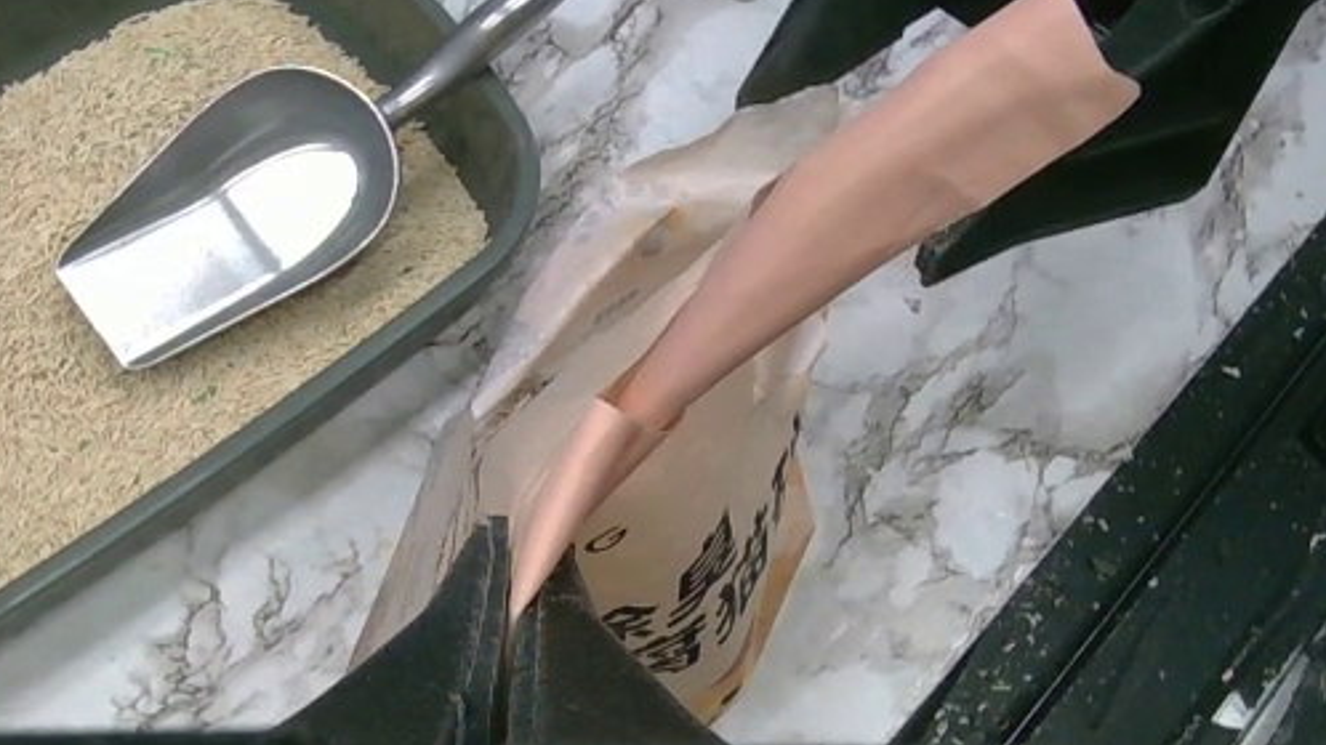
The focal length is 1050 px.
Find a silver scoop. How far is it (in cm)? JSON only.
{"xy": [270, 190], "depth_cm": 41.3}
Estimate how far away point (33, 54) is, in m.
0.47
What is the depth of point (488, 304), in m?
0.45
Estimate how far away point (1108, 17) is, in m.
0.27
